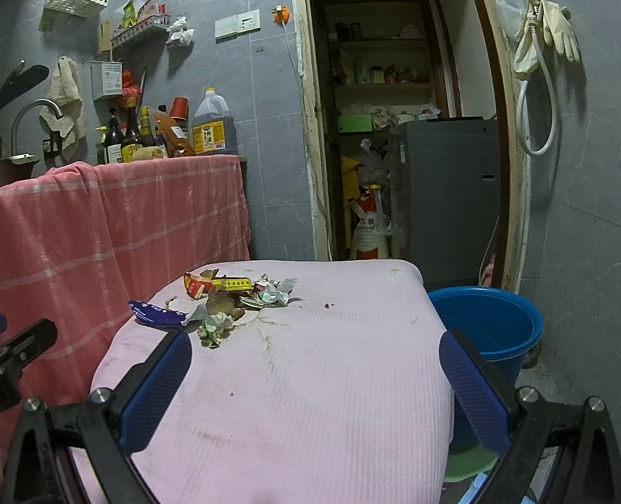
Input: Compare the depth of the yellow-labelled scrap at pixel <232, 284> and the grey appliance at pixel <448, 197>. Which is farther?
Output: the grey appliance
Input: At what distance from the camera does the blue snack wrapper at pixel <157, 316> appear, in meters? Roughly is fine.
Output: 0.36m
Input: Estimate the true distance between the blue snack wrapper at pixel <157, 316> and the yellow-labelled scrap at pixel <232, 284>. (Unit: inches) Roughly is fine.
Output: 5in
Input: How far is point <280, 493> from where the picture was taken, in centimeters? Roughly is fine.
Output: 14cm
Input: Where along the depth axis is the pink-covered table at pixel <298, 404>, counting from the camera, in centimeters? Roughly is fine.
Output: 22cm
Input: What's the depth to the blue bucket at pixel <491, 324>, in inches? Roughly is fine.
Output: 21in
